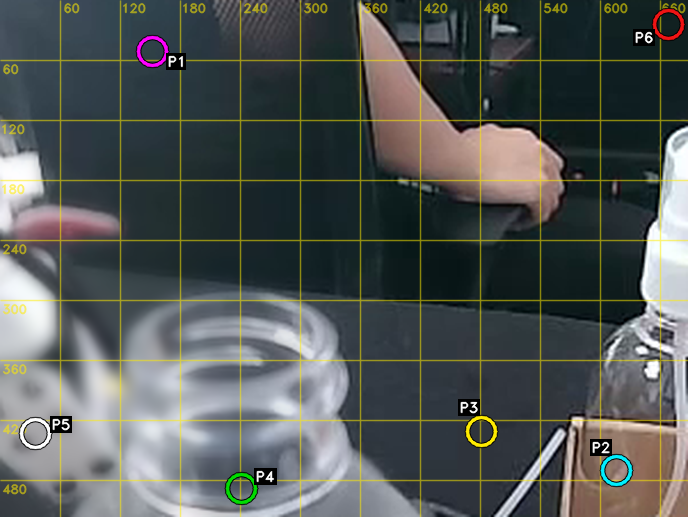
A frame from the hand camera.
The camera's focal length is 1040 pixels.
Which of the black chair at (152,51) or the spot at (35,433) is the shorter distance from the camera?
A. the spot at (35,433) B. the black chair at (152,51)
A
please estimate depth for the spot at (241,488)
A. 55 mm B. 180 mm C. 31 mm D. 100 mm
D
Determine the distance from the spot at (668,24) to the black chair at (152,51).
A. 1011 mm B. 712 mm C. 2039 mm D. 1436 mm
D
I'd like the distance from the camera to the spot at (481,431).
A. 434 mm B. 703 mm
A
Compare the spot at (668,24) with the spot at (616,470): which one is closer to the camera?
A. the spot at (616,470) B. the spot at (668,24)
A
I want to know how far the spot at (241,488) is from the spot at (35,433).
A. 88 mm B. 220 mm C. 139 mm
C
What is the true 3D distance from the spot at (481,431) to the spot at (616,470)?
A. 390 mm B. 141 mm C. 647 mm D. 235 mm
B
